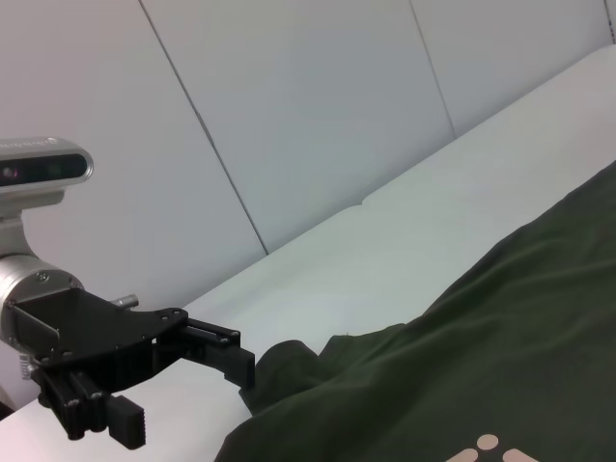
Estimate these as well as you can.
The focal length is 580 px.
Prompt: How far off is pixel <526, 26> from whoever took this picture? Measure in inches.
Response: 40.1

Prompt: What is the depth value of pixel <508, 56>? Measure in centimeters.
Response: 101.5

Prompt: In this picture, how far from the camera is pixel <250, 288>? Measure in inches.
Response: 30.9

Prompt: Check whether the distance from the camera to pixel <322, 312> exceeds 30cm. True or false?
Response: true

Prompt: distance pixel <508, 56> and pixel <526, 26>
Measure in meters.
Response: 0.061

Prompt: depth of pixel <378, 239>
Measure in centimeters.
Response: 74.6

